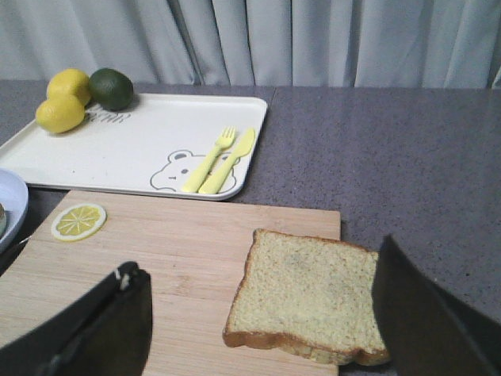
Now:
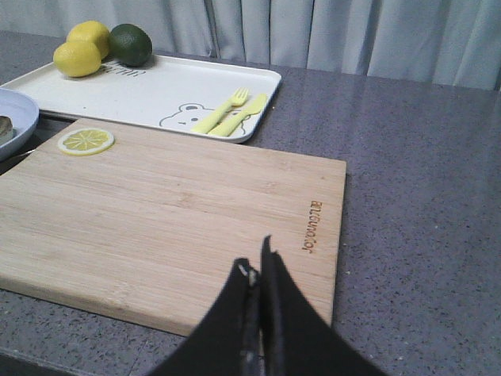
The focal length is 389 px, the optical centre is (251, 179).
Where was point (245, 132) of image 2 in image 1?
[236, 183]
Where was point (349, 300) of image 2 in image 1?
out of view
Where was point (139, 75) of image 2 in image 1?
[124, 120]
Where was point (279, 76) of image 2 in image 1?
[265, 104]
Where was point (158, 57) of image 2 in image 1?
[141, 95]
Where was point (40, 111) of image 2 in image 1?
[29, 186]
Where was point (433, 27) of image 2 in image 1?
[417, 32]
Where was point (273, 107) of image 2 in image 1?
[263, 143]
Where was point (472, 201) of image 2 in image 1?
[470, 240]
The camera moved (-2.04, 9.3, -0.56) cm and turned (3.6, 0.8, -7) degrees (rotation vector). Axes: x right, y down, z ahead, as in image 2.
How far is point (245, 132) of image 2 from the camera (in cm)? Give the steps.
Match in image 1: (236, 183)
Lens distortion: small
Corrected for the turn = (236, 183) rotated by (-3.6, -0.8, 7) degrees = (229, 205)
Parallax in y = 205 − 132 = 73 px
Pixels from centre = 205 − 179 = 26 px
Depth = (focal length × move down − pixels from centre × move ahead) / parallax = (389 × 9.3 − 26 × (-0.56)) / 73 = (3617.7 − (-14.56)) / 73 = 3632.26 / 73 = 49.8 cm
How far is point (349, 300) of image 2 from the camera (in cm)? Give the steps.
Match in image 1: out of view, so can't triangulate
Depth ≈ 29.7 cm
